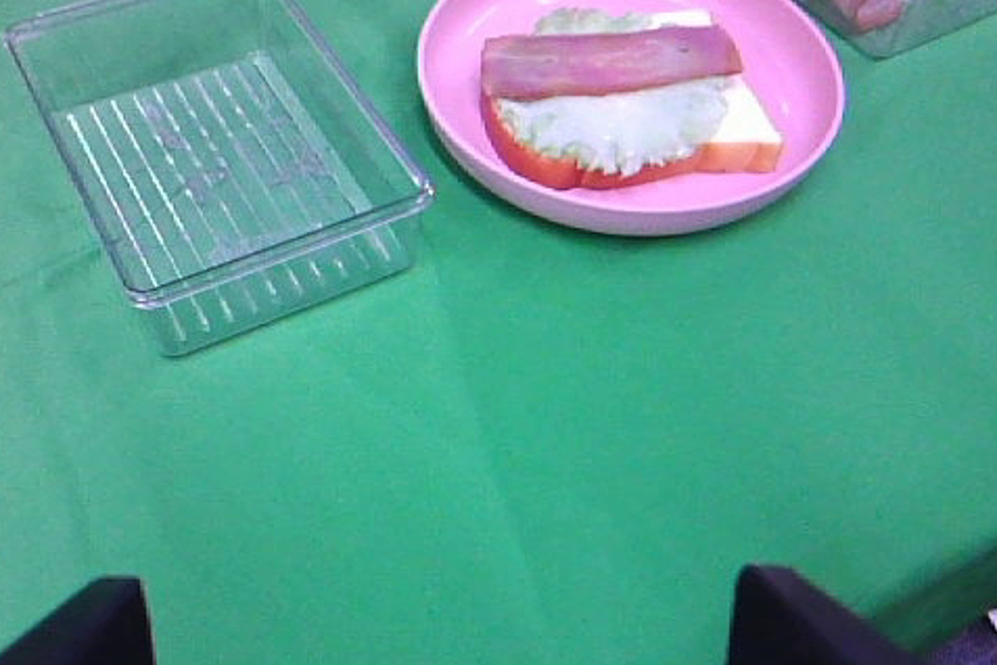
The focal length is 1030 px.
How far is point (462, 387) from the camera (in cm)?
43.5
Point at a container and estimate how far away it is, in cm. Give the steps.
Pixel: (247, 189)
Endpoints: (85, 206), (349, 79)
Apparent size = √((349 - 85)² + (206 - 79)²) = 293 px
Real size ≈ 13.9 cm
Distance from the camera = focal length × real size / apparent size = 1030 × 13.9 / 293 = 48.9 cm
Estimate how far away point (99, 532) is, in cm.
39.2
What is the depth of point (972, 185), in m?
0.516
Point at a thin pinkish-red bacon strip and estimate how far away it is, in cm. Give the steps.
Pixel: (527, 67)
Endpoints: (480, 69), (739, 56)
Apparent size = √((739 - 480)² + (69 - 56)²) = 259 px
Real size ≈ 12.8 cm
Distance from the camera = focal length × real size / apparent size = 1030 × 12.8 / 259 = 50.9 cm
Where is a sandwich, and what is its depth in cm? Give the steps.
Pixel: (600, 99)
Endpoints: (481, 102), (753, 92)
Apparent size = √((753 - 481)² + (102 - 92)²) = 272 px
Real size ≈ 13.5 cm
Distance from the camera = focal length × real size / apparent size = 1030 × 13.5 / 272 = 51.1 cm
